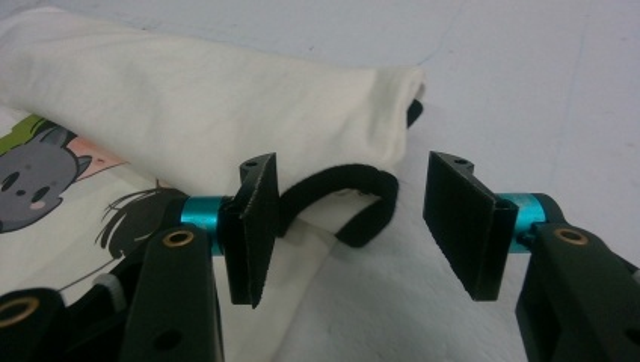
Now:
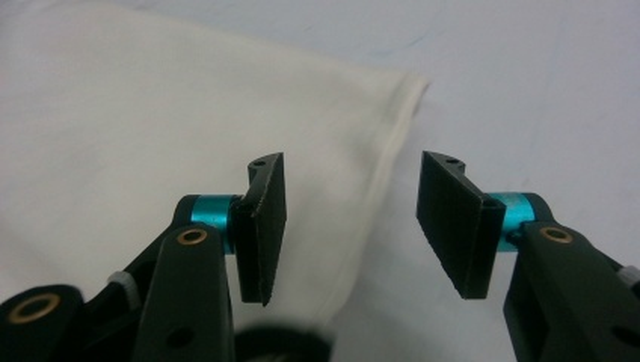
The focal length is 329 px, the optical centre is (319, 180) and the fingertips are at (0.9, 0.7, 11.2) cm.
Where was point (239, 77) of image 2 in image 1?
[236, 88]
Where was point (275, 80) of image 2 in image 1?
[273, 90]
